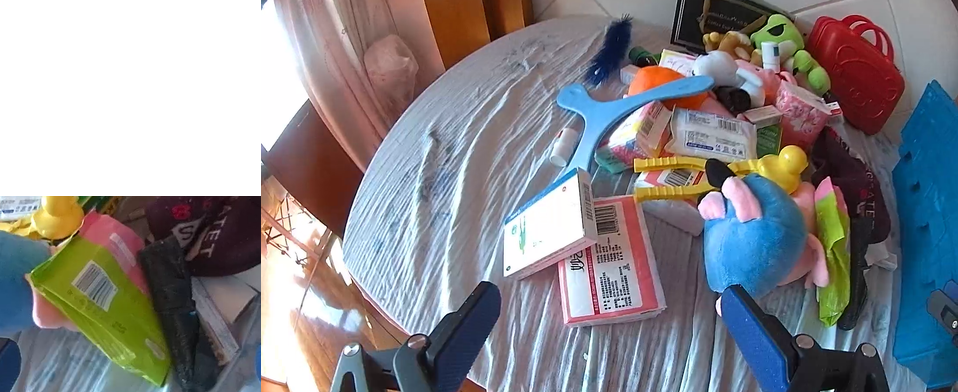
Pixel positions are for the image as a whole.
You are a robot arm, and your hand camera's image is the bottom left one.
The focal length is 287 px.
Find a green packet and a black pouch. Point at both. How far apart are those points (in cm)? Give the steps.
Green packet: pixel (106, 302), depth ~ 23.8 cm
Black pouch: pixel (176, 302), depth ~ 25.2 cm
Difference across the image ~ 6.0 cm
Depth difference = 25.2 - 23.8 = 1.4 cm
Distance = sqrt(difference across the image**2 + depth difference**2) = sqrt(6.0**2 + 1.4**2) = 6.2 cm
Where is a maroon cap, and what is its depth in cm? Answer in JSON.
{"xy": [228, 223], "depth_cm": 27.1}
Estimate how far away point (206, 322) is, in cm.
26.5
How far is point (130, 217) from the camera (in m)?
0.358
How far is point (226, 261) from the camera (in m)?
0.257
